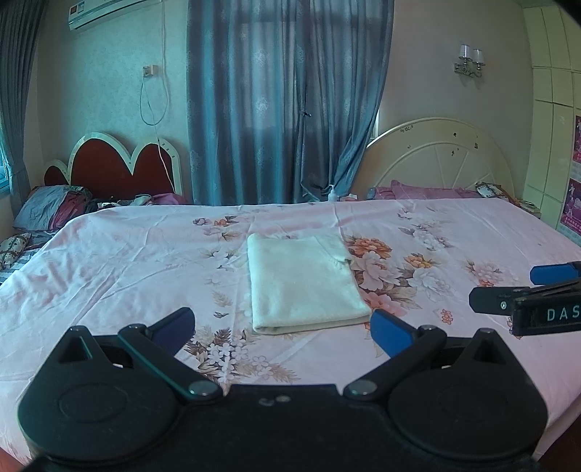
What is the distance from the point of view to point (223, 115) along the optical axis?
5.288 feet

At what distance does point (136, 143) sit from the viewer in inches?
66.82

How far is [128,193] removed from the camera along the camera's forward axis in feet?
5.881

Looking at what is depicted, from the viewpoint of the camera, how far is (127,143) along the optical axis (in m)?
1.689

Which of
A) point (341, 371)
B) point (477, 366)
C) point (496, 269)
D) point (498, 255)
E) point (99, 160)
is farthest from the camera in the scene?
point (99, 160)

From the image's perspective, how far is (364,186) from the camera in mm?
1915

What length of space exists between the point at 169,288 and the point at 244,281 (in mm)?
144

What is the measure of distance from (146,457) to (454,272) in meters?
0.610

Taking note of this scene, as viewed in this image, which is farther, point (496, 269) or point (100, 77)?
point (100, 77)

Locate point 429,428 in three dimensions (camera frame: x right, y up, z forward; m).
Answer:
(0.031, -0.039, 0.042)

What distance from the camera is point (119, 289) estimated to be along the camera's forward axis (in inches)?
17.85

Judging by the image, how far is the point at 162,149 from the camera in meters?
1.699

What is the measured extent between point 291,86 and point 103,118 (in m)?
1.456

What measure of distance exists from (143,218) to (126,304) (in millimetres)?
396

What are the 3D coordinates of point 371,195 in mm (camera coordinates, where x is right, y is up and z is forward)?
(631, 373, 1877)

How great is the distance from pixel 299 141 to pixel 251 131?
0.329m

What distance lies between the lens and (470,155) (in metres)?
1.798

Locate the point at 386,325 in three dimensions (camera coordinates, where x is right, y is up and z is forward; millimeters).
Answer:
(48, -37, 119)

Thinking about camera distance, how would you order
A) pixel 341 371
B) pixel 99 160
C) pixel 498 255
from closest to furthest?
pixel 341 371
pixel 498 255
pixel 99 160

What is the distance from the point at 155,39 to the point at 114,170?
41.24 inches

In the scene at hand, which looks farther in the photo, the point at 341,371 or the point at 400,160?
the point at 400,160

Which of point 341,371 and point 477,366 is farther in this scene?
point 341,371

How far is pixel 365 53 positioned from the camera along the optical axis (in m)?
1.462
